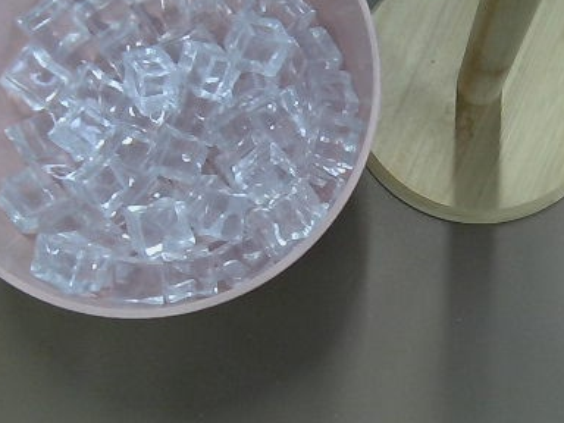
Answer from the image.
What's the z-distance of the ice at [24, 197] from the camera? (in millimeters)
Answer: 316 mm.
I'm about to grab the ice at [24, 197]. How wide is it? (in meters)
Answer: Roughly 0.025 m.
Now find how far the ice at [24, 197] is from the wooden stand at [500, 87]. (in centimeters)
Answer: Roughly 24.2 cm.
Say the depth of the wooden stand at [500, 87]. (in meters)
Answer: The wooden stand at [500, 87] sits about 0.357 m away.
